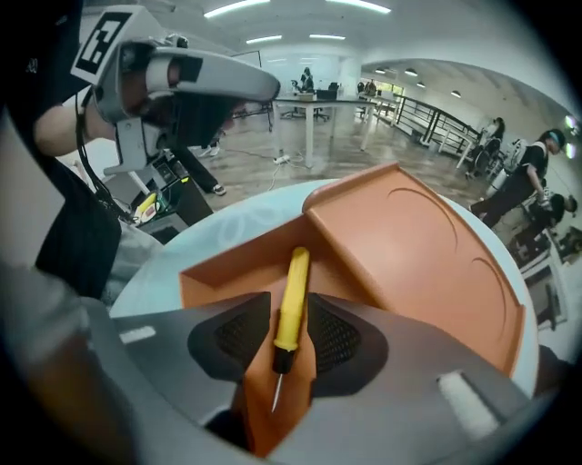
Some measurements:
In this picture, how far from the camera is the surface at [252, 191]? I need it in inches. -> 55.7 in
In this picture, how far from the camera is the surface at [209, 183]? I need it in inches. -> 55.4 in
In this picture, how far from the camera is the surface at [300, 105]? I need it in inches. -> 41.4 in
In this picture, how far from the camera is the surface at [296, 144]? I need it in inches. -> 80.3 in
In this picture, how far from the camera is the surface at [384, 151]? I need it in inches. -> 73.3 in
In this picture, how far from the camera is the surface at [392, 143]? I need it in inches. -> 83.0 in
